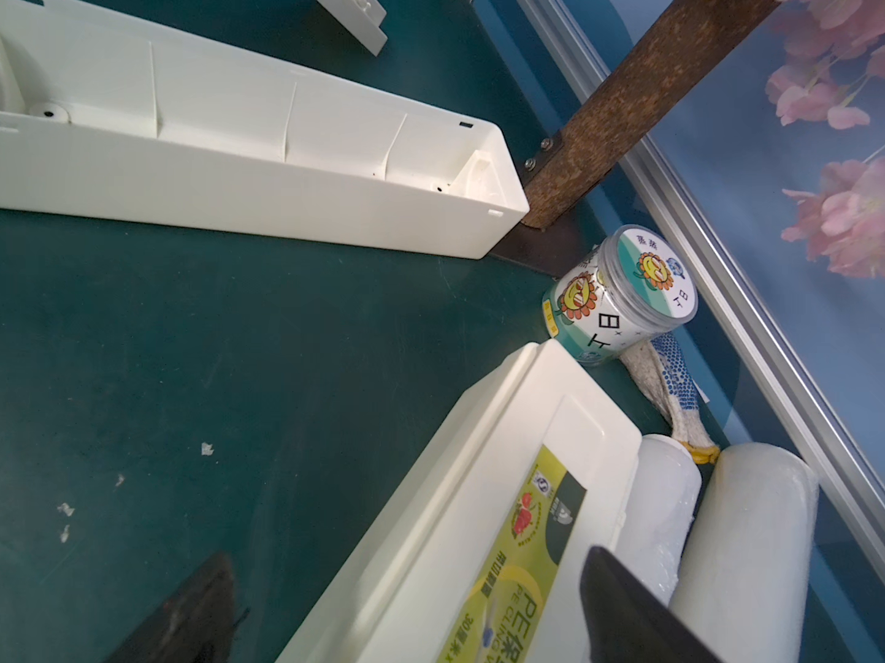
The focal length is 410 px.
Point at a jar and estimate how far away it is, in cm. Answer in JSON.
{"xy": [625, 297], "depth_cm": 30.6}
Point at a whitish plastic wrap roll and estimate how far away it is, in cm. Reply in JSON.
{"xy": [739, 593], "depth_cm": 27.1}
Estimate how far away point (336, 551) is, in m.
0.227
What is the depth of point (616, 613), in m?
0.082
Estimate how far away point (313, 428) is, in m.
0.251
